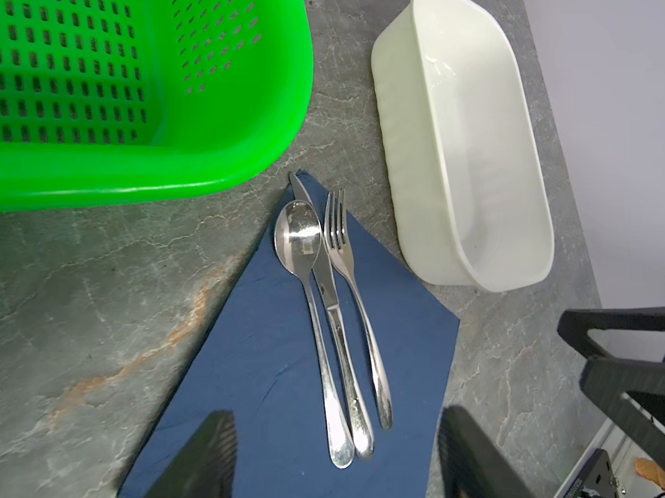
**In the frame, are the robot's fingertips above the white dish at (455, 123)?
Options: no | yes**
no

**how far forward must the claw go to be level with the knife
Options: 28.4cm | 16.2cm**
16.2cm

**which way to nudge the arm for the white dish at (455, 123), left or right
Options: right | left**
right

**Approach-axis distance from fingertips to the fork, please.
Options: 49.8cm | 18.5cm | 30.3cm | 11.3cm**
18.5cm

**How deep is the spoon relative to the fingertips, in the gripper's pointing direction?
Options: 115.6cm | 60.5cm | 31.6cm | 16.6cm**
16.6cm

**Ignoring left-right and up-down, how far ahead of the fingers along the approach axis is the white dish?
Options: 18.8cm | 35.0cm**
35.0cm

